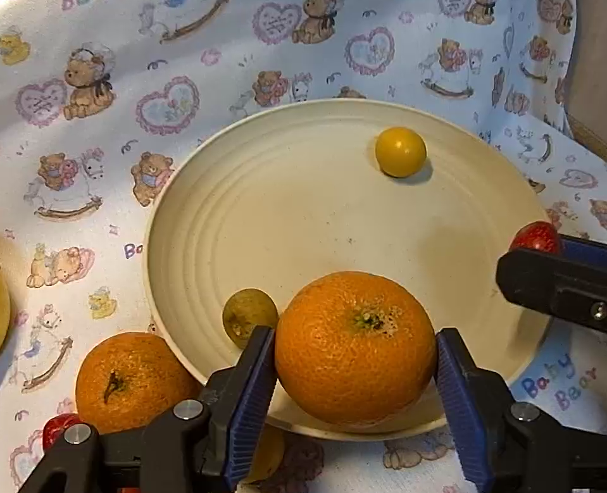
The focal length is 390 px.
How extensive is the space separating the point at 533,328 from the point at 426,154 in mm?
128

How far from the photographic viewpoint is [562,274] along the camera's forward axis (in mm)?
94

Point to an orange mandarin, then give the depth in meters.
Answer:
[354,347], 0.100 meters

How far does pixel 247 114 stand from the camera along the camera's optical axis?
0.223 m

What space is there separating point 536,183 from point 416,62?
0.129m

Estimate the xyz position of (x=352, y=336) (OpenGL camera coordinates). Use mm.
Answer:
(13, -24, -102)

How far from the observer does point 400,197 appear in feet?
0.688

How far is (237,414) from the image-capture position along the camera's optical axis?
8.1cm

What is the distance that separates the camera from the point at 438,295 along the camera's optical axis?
17.1 centimetres

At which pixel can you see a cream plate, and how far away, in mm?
(290, 218), 202 mm

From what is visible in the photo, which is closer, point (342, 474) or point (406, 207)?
point (342, 474)

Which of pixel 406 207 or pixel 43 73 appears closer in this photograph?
pixel 43 73

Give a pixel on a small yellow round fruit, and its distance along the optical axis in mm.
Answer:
(400, 152), 206 mm

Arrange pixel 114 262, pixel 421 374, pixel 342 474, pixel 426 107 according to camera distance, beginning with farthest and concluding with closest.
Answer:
1. pixel 426 107
2. pixel 114 262
3. pixel 342 474
4. pixel 421 374

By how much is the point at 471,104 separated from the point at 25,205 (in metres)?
0.304

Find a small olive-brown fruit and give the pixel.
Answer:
(248, 316)

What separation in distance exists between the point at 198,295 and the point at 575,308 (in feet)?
0.490

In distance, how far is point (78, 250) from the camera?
7.94 inches

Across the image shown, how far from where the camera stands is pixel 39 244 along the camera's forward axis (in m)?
0.196

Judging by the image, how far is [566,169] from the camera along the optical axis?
10.28 inches

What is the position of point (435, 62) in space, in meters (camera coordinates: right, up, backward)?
(0.089, 0.128, -0.237)
